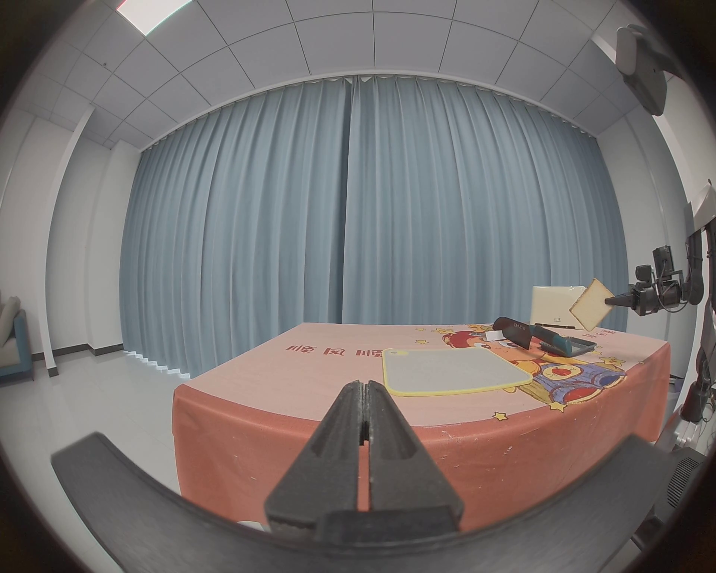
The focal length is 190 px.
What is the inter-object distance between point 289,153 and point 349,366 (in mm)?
1540

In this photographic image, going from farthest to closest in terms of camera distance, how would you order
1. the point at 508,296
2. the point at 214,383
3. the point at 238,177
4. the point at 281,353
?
the point at 238,177 > the point at 508,296 > the point at 281,353 > the point at 214,383

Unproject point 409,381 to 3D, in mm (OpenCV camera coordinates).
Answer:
(83, 152, 286)

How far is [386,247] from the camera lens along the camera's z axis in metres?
1.214

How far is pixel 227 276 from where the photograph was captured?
130.8 centimetres

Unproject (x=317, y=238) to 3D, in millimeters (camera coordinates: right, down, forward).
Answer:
(-259, -315, 1234)

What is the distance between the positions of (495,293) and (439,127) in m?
1.320

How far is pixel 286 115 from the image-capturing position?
4.169 feet

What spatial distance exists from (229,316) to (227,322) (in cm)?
7.1

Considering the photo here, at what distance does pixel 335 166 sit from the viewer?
1.220 m

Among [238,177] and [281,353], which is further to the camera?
[238,177]

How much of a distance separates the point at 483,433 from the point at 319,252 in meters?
1.204

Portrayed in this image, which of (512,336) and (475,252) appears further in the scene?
(475,252)

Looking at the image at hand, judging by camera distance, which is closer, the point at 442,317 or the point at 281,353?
the point at 281,353

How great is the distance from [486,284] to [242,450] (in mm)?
1422

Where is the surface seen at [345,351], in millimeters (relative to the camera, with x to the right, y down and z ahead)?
(-28, 152, 433)

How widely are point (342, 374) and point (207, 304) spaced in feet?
5.135

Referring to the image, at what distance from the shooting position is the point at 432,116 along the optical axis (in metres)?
1.179

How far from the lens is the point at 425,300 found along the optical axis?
46.61 inches

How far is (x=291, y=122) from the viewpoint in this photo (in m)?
1.242

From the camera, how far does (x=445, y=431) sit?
166 mm

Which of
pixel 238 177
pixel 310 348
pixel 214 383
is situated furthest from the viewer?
pixel 238 177

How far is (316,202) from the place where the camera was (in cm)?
124.0
